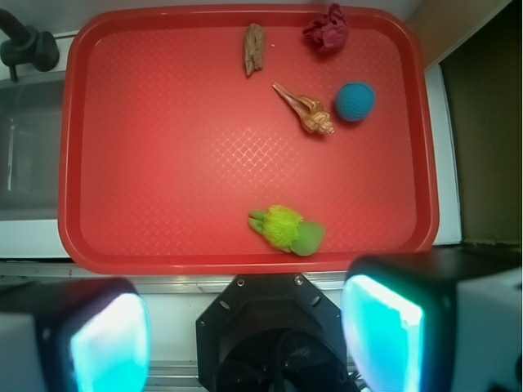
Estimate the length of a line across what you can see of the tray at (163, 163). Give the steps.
Physical size: about 39.9 cm
Opposite edges: (61, 142), (431, 135)
Size in the image = sqrt((431 - 61)^2 + (142 - 135)^2) = 370 px
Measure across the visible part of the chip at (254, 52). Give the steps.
Physical size: about 5.5 cm
Opposite edges: (254, 23), (254, 72)
Size in the image = 72 - 23 = 49 px
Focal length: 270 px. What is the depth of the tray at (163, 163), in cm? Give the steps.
Depth = focal length * physical size / size in the image = 270 * 39.9 / 370 = 29.1 cm
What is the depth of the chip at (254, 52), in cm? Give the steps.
Depth = focal length * physical size / size in the image = 270 * 5.5 / 49 = 30.3 cm
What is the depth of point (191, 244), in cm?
28.4
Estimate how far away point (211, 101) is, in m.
0.297
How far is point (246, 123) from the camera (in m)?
0.295
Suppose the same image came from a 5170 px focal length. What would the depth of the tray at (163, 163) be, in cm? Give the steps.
Depth = focal length * physical size / size in the image = 5170 * 39.9 / 370 = 557.5 cm
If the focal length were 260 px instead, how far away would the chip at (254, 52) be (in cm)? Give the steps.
Depth = focal length * physical size / size in the image = 260 * 5.5 / 49 = 29.2 cm
